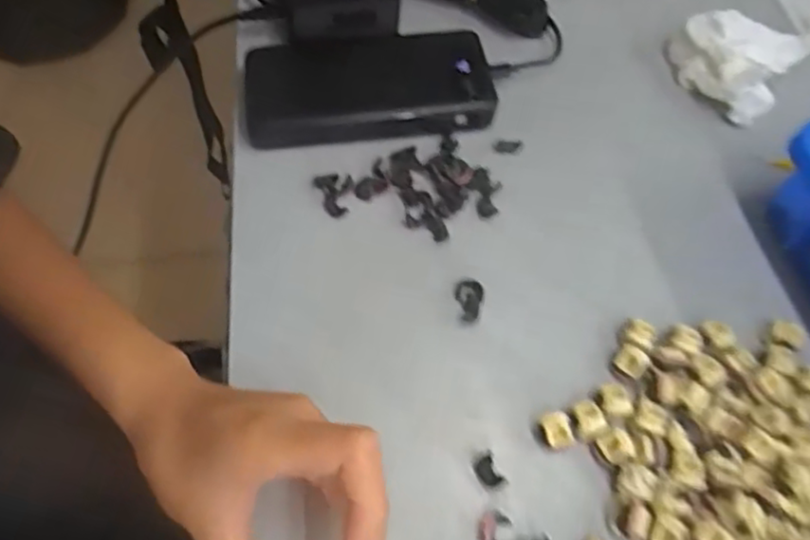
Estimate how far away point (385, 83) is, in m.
0.405
